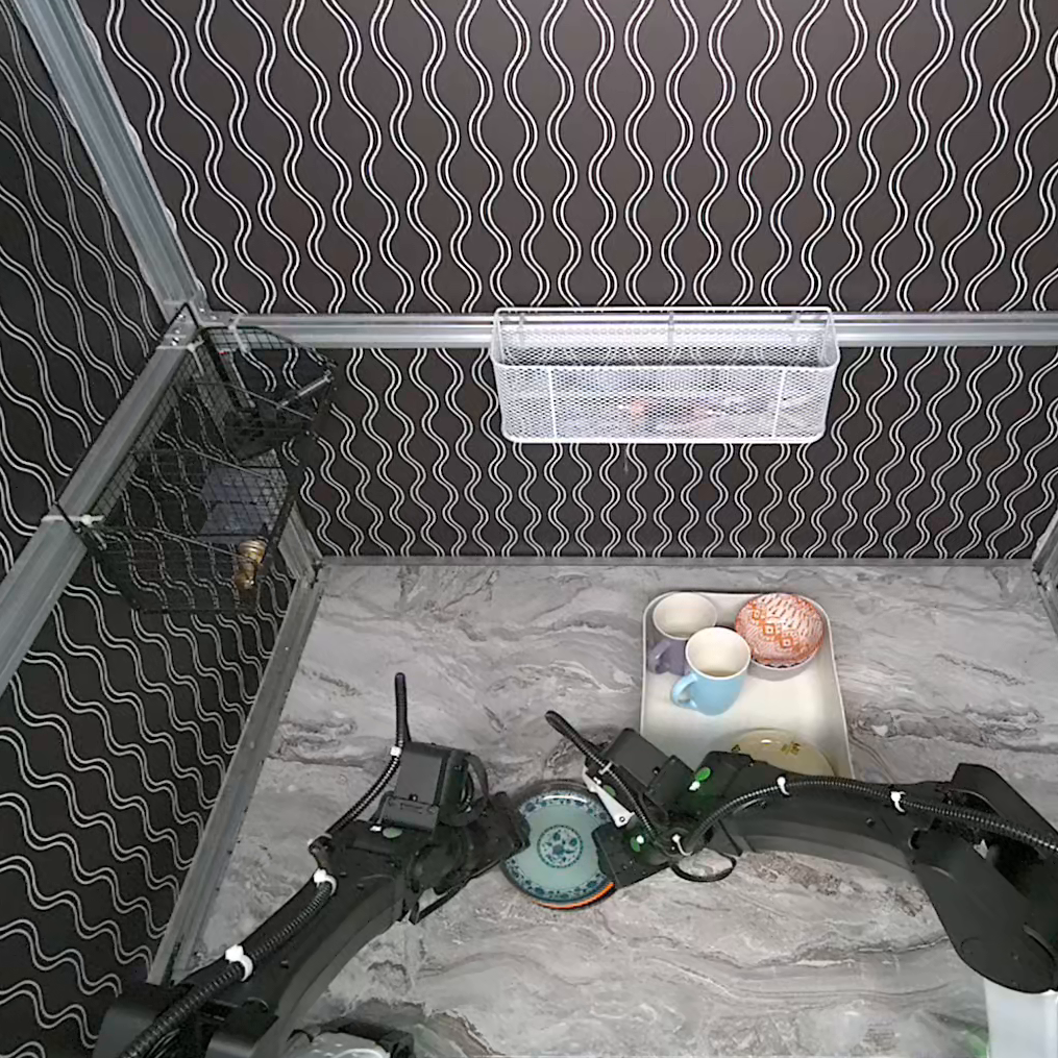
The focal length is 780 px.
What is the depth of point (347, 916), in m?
0.547
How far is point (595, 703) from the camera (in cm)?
106.3
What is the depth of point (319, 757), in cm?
100.9
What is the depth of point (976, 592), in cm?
118.9
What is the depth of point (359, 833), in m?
0.642
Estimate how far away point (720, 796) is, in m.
0.648
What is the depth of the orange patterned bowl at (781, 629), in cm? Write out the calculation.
Opposite edges: (739, 629), (823, 629)
True size ~ 11.4 cm
Size in the image = 823 - 739 = 84 px
Depth = focal length * true size / size in the image = 780 * 11.4 / 84 = 105.9 cm
